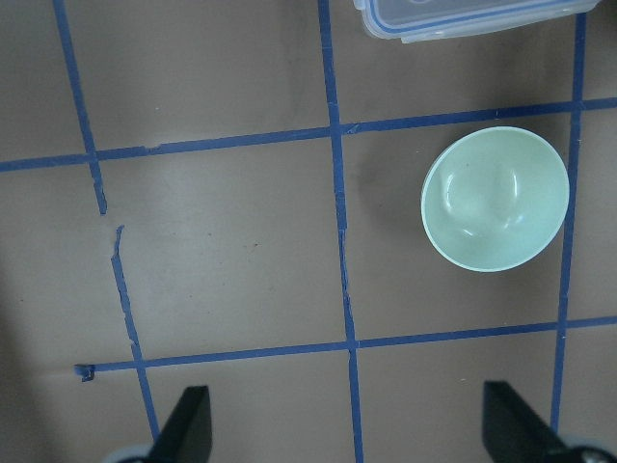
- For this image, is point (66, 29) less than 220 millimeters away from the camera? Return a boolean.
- false
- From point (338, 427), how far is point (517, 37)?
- Approximately 470 millimeters.
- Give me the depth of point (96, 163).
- It's roughly 454 millimeters from the lens.
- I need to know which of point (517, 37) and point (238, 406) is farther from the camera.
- Point (238, 406), by depth.
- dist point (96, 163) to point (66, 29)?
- I'd say 127 millimeters.
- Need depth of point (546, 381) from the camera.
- Roughly 531 millimeters from the viewpoint.
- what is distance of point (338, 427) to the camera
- Its depth is about 548 millimeters.
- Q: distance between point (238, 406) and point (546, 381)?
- About 367 millimeters.
